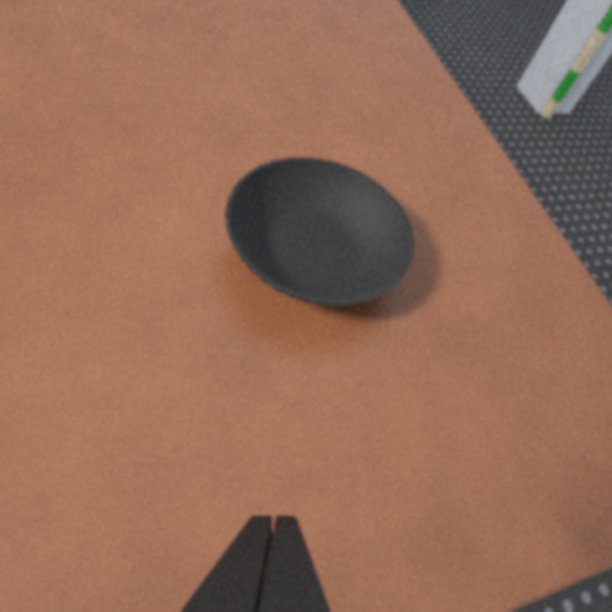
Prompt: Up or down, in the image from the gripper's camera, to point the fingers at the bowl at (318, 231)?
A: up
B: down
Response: A

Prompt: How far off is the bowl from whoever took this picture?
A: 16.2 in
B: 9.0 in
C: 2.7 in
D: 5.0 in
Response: A

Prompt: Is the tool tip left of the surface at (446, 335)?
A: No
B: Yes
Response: B

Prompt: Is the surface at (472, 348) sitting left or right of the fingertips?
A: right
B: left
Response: A

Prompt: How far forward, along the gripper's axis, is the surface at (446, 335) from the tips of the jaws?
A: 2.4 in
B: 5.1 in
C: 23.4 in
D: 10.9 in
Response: D

